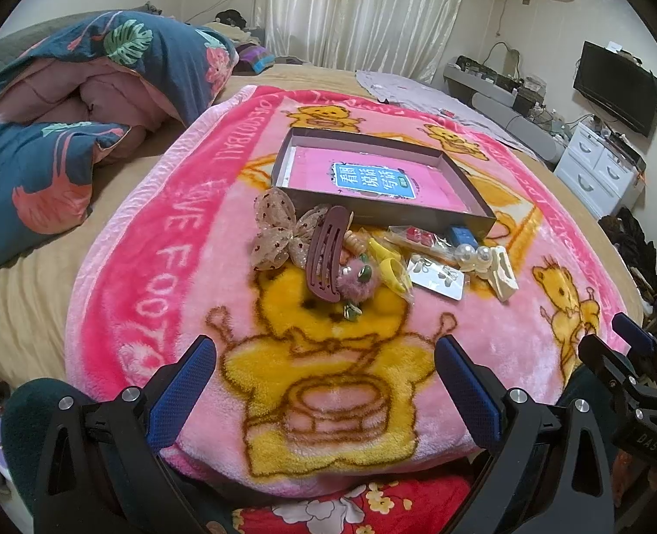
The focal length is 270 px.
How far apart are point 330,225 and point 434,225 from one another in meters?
0.145

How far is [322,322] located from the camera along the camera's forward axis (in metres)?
0.217

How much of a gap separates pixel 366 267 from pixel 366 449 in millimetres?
153

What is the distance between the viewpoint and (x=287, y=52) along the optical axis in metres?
2.038

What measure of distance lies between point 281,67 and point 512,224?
4.997 feet

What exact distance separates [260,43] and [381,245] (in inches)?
104.01

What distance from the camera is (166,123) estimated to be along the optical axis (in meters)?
0.508

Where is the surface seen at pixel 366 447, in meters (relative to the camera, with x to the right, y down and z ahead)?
(0.031, 0.144, 0.177)

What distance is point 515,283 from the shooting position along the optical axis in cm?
25.1

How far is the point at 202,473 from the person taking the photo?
150mm

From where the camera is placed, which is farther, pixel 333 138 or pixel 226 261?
pixel 333 138

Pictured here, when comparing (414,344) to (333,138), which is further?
(333,138)

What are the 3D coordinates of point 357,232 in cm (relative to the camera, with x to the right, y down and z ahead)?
(3.4, -4.0, 30.7)

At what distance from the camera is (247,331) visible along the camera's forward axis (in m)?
0.203

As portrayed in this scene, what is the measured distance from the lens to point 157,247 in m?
0.253

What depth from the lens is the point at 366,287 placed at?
0.726 ft

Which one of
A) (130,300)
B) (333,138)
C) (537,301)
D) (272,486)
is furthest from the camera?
(333,138)

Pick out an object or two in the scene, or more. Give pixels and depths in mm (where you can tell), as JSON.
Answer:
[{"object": "earring card", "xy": [437, 278], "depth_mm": 259}, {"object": "shallow grey box", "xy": [471, 193], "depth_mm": 376}, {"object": "dotted bow", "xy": [276, 232], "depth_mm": 244}, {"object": "pink bear blanket", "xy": [159, 258], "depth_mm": 244}, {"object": "folded blue floral quilt", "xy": [64, 132]}]
